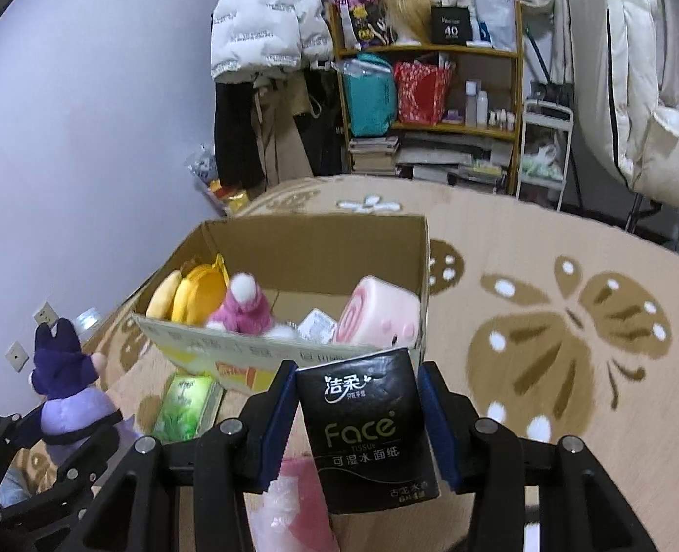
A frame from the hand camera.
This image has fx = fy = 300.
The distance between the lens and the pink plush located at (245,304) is 222 millimeters.
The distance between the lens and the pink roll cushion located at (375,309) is 223 millimeters.
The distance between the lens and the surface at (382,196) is 539 millimeters.
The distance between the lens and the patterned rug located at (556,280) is 319 millimeters.
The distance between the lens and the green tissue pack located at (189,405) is 229 millimeters.
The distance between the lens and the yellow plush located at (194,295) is 241 millimeters.
